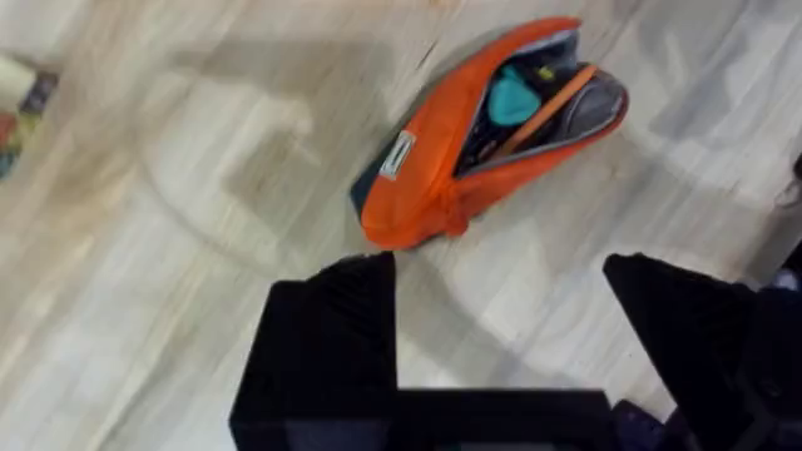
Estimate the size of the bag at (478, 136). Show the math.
Actual span: about 21.7 cm
Edge pixels: (360, 217), (584, 64)
Span in the image = sqrt((584 - 360)^2 + (217 - 64)^2) = 271 px
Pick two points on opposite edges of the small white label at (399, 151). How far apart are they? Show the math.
Actual span: about 3.8 cm
Edge pixels: (386, 176), (409, 133)
Span in the image = sqrt((409 - 386)^2 + (176 - 133)^2) = 49 px
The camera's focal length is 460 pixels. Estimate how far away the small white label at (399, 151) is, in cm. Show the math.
Depth = focal length * actual span / span in the image = 460 * 3.8 / 49 = 35.7 cm
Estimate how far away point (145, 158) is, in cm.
35.8
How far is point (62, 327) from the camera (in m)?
0.371
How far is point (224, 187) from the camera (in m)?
0.373
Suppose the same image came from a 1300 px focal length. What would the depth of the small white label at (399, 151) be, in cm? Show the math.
Depth = focal length * actual span / span in the image = 1300 * 3.8 / 49 = 100.8 cm
